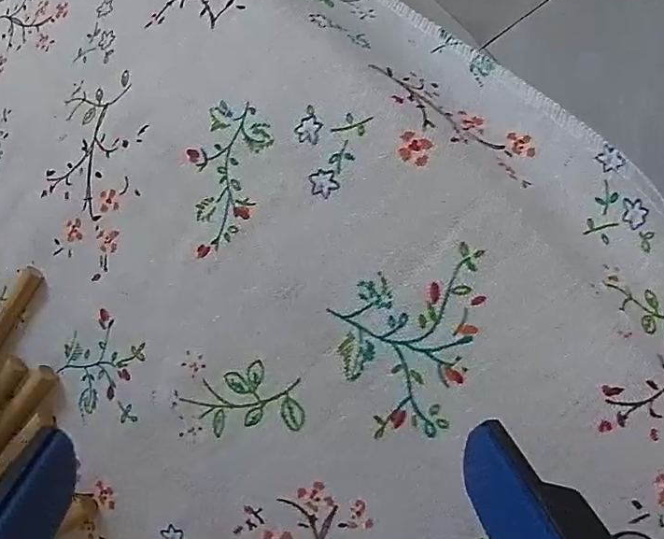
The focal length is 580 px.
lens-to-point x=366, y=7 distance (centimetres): 21.9
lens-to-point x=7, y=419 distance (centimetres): 20.2
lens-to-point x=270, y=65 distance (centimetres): 19.0
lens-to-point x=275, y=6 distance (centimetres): 19.5
